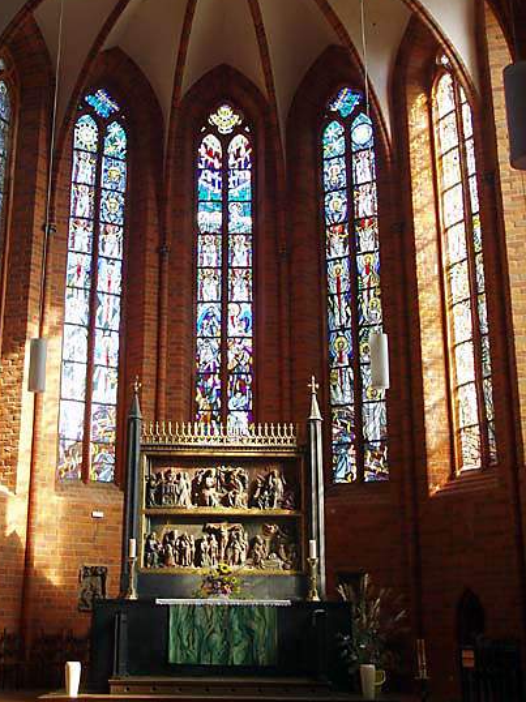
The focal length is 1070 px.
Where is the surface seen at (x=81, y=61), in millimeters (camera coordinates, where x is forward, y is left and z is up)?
(20695, 3548, 5651)

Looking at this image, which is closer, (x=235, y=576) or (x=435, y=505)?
(x=235, y=576)

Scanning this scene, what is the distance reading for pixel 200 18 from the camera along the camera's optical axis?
843 inches

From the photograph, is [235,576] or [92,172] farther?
[92,172]

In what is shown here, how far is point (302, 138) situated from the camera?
22231 millimetres

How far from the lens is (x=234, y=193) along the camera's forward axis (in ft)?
73.7

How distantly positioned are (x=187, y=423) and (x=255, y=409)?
4.47ft

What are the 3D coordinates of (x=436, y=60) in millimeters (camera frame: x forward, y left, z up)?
(20162, -3298, 5513)

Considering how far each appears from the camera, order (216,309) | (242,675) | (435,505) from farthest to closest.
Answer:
(216,309) > (435,505) > (242,675)

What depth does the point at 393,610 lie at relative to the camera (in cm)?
1857

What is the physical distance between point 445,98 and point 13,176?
27.4 ft

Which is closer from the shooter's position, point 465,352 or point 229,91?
point 465,352

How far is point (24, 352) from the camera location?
64.2ft

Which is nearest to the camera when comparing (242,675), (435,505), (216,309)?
(242,675)

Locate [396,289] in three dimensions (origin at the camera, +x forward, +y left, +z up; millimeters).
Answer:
(19996, -2486, 1159)

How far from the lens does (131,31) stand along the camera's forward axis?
70.9 ft

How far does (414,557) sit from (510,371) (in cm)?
406

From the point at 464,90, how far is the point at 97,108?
7.88m

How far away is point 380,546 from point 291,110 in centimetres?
921

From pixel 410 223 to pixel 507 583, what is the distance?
6.97 m

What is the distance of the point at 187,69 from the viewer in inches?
881

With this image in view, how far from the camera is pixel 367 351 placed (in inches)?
806

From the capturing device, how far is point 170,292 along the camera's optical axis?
21405 millimetres
